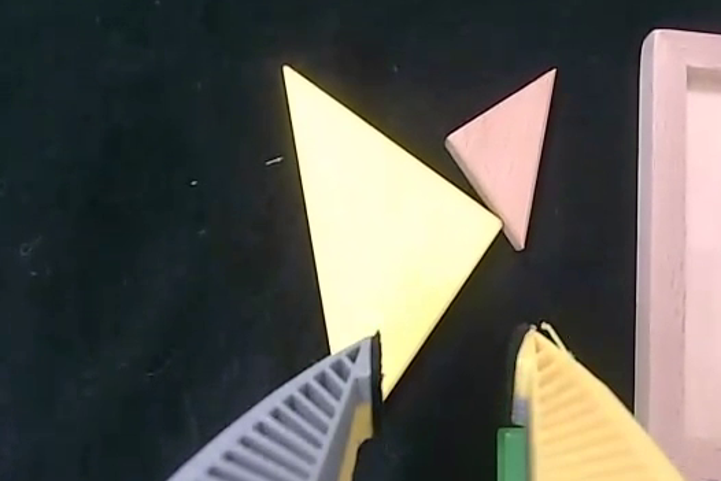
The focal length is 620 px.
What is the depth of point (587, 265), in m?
0.164
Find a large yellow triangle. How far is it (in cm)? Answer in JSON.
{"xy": [379, 235], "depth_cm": 15.7}
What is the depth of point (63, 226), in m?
0.153
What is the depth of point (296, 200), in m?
0.159
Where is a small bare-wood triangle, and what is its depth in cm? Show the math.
Pixel: (509, 151)
Edge pixels: (446, 143), (539, 160)
Span in the image = √((539 − 446)² + (160 − 143)²) = 95 px
Physical span ≈ 2.5 cm
Distance from the camera = focal length × physical span / span in the image = 620 × 2.5 / 95 = 16.3 cm
